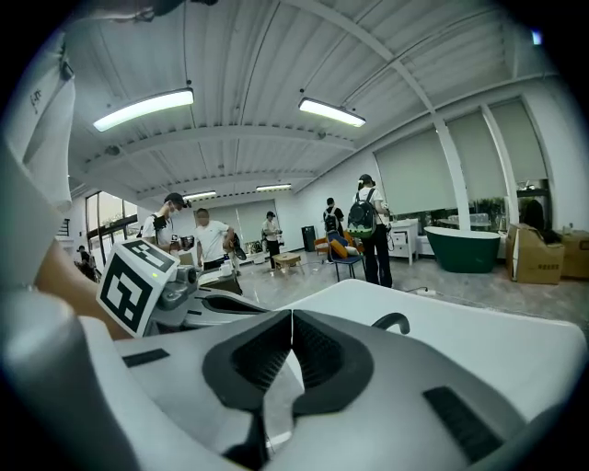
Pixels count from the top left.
**Question:** Give me the range from the camera to the spout at pixel (395, 322). Report lengths in metres. Tell me briefly.
**Answer:** The camera is 0.21 metres from the spout at pixel (395, 322).

**Question:** From the camera's point of view, is the surface at (250, 238) or the surface at (333, 310) farther away? Tell me briefly.
**Answer:** The surface at (250, 238), by depth.

**Question:** what depth is the surface at (265, 147) at
Report lengths in metres. Tell me briefly.
**Answer:** Its depth is about 2.56 metres.

